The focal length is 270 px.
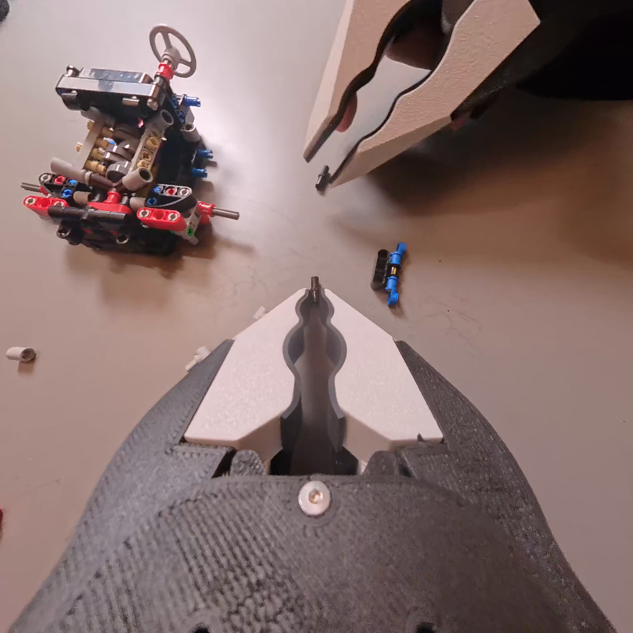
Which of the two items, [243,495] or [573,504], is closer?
[243,495]

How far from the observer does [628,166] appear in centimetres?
17.6

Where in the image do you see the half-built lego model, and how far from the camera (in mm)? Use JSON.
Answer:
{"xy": [113, 164], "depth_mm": 145}

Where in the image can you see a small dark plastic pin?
(315,287)

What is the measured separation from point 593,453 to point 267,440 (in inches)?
6.67

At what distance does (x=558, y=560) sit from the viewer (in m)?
0.046

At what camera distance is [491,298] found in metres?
0.155

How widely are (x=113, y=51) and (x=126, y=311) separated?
0.716ft

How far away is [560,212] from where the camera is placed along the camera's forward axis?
0.553 ft

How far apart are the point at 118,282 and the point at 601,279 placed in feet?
0.944

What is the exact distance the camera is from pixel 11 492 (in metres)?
0.132

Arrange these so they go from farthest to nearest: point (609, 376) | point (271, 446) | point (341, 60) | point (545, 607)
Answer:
point (609, 376) → point (341, 60) → point (271, 446) → point (545, 607)

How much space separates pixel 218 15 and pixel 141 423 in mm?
317

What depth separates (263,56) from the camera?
0.207m

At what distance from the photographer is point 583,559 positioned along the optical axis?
12.2 cm

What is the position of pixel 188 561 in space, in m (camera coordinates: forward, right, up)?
(0.043, -0.020, -0.039)

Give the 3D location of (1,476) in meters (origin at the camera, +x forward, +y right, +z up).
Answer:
(0.134, -0.159, -0.081)

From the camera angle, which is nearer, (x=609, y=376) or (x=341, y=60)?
(x=341, y=60)

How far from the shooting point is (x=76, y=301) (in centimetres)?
15.8
